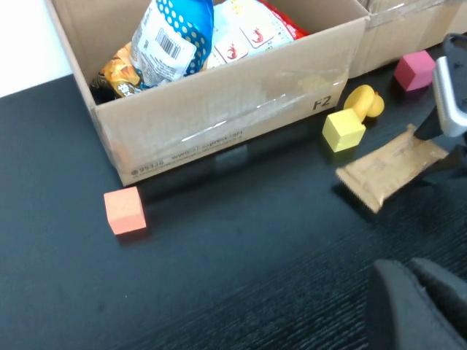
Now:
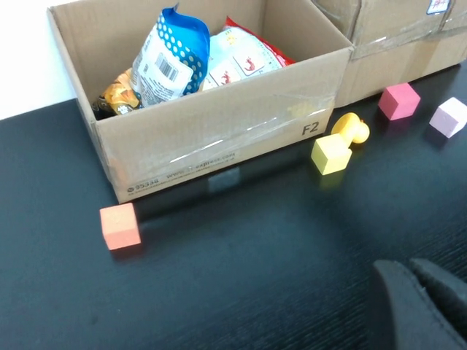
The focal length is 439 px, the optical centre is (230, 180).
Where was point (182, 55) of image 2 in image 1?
[184, 31]
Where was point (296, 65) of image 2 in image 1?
[308, 38]
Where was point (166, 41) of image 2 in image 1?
[167, 15]
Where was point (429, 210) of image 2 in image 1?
[445, 188]
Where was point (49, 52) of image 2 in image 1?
[44, 26]
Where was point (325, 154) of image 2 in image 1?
[337, 130]
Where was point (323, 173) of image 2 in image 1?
[335, 150]
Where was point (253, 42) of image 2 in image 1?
[261, 10]
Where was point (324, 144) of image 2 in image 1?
[336, 120]
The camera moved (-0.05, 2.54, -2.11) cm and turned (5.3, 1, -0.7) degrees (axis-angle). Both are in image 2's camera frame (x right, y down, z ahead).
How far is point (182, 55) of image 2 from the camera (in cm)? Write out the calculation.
Same point in image 1: (184, 31)
Lens distortion: small
With the camera's turn undone = (184, 31) rotated by (-5.3, -1, 0.7) degrees = (179, 74)
Shift in y = 74 − 55 = 19 px
Pixels from centre = 74 − 180 = -106 px
Depth = (focal length × move down − pixels from centre × move ahead) ÷ shift = (439 × 2.54 − (-106) × (-2.11)) ÷ 19 = (1115.06 − 223.66) ÷ 19 = 891.4 ÷ 19 = 46.9 cm
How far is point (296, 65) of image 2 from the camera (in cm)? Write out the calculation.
Same point in image 1: (308, 38)
Lens distortion: small
With the camera's turn undone = (308, 38) rotated by (-5.3, -1, 0.7) degrees = (300, 83)
Shift in y = 83 − 65 = 18 px
Pixels from centre = 83 − 180 = -97 px
Depth = (focal length × move down − pixels from centre × move ahead) ÷ shift = (439 × 2.54 − (-97) × (-2.11)) ÷ 18 = (1115.06 − 204.67) ÷ 18 = 910.39 ÷ 18 = 50.6 cm
